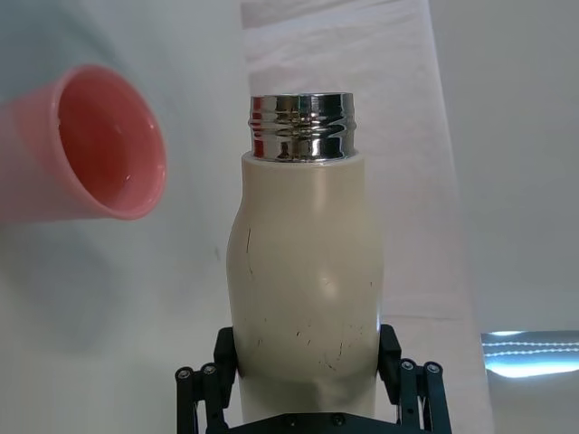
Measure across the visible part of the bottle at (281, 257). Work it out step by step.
Actual size: about 6.2 cm
Opposite edges: (227, 260), (381, 252)
Size in pixels = sqrt((381 - 227)^2 + (260 - 252)^2) = 154 px
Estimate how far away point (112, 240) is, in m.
0.257
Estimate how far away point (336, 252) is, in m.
0.131
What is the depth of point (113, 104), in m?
0.172
